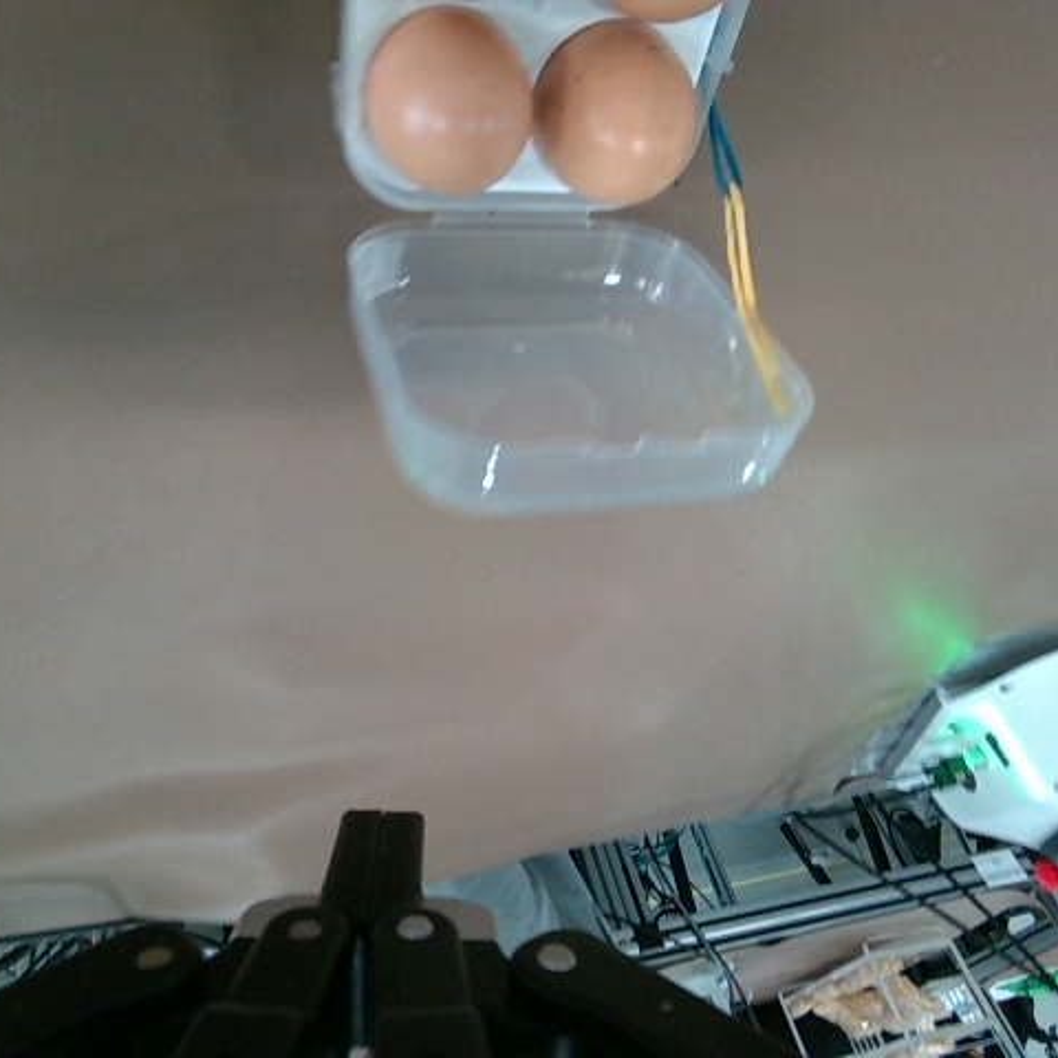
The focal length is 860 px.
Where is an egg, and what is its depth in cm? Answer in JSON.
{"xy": [444, 78], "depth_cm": 19.6}
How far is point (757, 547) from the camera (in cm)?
47.8
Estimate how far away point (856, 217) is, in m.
0.320
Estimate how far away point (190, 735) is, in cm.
49.2
